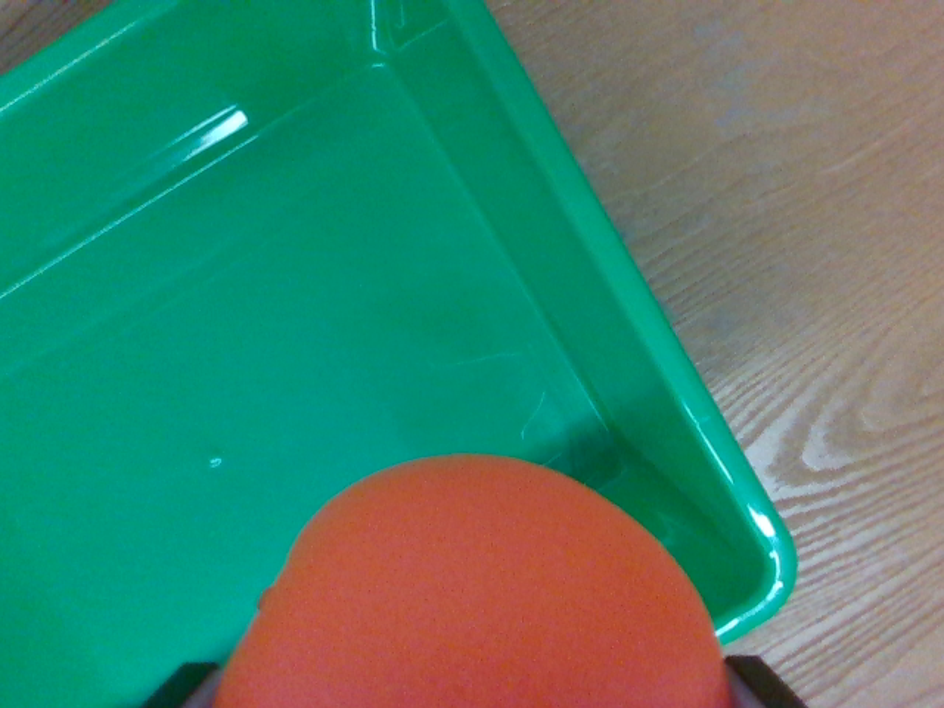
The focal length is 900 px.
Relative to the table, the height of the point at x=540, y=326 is 0 cm.
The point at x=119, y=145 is 6 cm above the table.
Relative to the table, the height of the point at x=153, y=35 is 12 cm.
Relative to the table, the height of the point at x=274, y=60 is 5 cm.
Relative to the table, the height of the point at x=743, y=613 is 12 cm.
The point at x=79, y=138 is 8 cm above the table.
